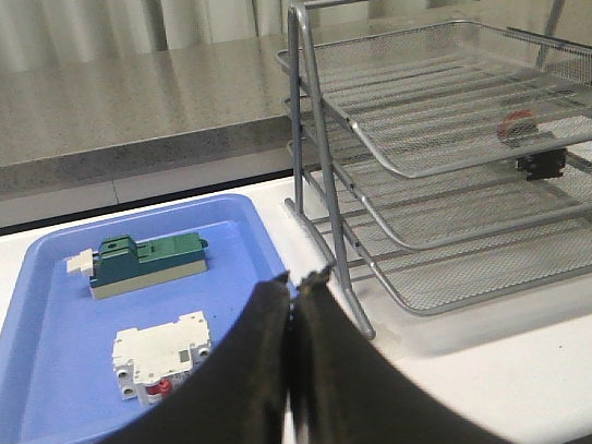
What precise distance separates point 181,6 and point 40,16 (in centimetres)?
30.0

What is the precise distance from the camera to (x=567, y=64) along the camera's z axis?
519mm

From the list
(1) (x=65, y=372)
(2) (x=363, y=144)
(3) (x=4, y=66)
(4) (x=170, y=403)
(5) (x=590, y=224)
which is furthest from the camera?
(3) (x=4, y=66)

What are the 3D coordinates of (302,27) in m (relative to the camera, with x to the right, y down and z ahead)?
(0.006, -0.166, 0.450)

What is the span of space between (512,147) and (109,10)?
1023mm

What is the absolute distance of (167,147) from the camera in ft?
2.321

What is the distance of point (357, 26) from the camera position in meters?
1.199

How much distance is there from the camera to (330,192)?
48.2 cm

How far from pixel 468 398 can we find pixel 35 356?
370mm

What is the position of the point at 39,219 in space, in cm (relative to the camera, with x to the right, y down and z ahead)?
(-34.3, -0.3, 71.7)

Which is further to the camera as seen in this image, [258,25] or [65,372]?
[258,25]

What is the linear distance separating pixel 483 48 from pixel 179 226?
42.9cm

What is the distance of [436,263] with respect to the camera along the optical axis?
0.539 m

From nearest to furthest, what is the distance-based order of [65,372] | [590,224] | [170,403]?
[170,403] → [65,372] → [590,224]

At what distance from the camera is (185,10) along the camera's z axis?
3.887ft

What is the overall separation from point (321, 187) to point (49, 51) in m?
0.879

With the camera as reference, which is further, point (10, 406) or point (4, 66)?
point (4, 66)

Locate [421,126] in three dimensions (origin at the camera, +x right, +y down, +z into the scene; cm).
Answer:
(11.4, -8.7, 48.3)

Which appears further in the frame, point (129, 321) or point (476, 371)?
point (129, 321)

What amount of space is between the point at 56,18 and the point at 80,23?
0.192 feet

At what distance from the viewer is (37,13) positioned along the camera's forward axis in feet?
3.694

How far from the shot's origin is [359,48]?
2.189 ft

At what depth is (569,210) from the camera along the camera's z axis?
441mm
